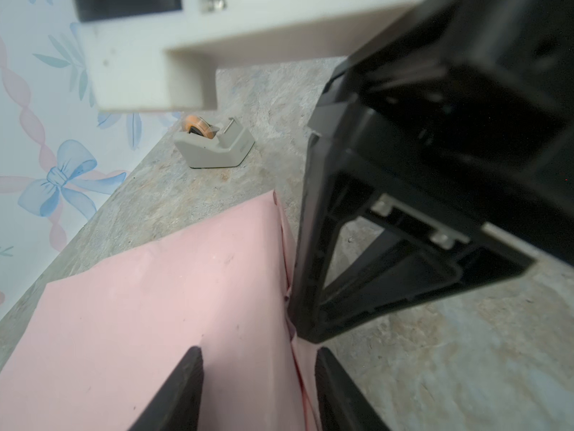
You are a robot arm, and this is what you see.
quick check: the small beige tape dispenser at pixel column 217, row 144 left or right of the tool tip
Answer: Left
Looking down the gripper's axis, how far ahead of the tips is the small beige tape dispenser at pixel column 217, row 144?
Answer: 0.272 m
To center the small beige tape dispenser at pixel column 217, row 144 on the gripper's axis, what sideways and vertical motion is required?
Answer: 0.055 m to the left, 0.028 m up
